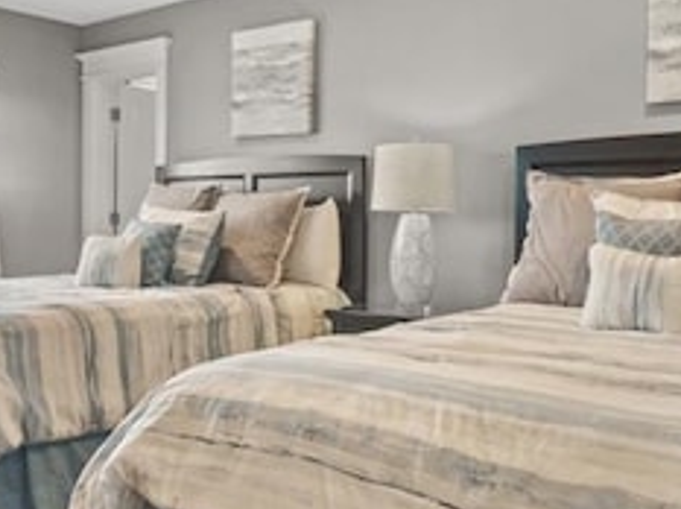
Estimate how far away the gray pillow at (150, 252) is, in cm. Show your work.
Endpoints: (149, 221), (149, 287)
Actual span ≈ 31.3 cm
Span in the image = 287 - 221 = 66 px
Focal length ≈ 820 px
Depth = focal length × actual span / span in the image = 820 × 31.3 / 66 = 388.9 cm
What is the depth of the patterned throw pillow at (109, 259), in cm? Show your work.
Endpoints: (78, 262), (142, 262)
Actual span ≈ 29.4 cm
Span in the image = 142 - 78 = 64 px
Depth = focal length × actual span / span in the image = 820 × 29.4 / 64 = 376.7 cm
